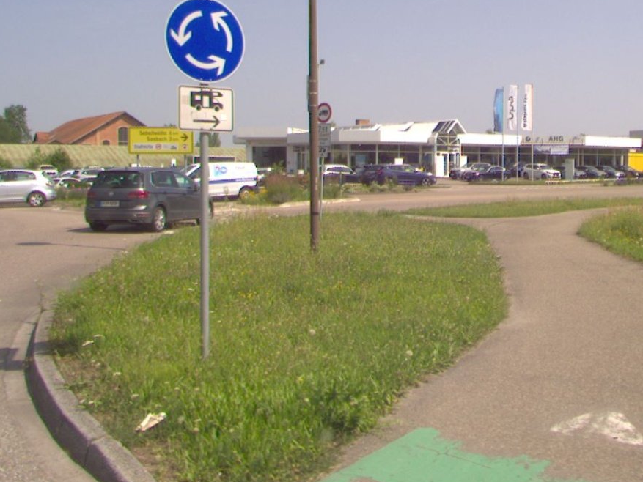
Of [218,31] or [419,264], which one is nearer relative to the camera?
[218,31]

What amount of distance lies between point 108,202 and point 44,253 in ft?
15.7

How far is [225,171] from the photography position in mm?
36258

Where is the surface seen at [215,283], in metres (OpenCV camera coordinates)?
(-1.16, 0.44, 8.42)

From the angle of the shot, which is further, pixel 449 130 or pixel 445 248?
pixel 449 130

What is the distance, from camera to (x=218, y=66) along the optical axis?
5.25 metres

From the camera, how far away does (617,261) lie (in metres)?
11.9

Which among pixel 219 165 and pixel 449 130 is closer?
pixel 219 165

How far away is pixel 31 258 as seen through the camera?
12.5 metres

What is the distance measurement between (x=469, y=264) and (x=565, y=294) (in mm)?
2235

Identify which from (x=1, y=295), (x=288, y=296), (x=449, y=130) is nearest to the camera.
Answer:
(x=288, y=296)

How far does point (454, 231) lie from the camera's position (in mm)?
16967

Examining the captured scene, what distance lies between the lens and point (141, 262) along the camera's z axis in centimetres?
1051

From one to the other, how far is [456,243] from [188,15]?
994 centimetres

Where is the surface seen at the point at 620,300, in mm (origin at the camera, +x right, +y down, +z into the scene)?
(3629, 714, 8407)

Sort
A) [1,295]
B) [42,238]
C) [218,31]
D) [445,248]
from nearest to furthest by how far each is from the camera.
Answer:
[218,31] < [1,295] < [445,248] < [42,238]

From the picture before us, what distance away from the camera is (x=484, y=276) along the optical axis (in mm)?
9610

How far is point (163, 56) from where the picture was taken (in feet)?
16.9

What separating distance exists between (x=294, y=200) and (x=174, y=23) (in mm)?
27035

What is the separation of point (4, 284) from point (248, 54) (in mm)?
6026

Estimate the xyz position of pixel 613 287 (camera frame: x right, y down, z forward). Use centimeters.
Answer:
(392, 63, 932)

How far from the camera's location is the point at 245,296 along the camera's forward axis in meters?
7.88

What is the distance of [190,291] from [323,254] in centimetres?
345
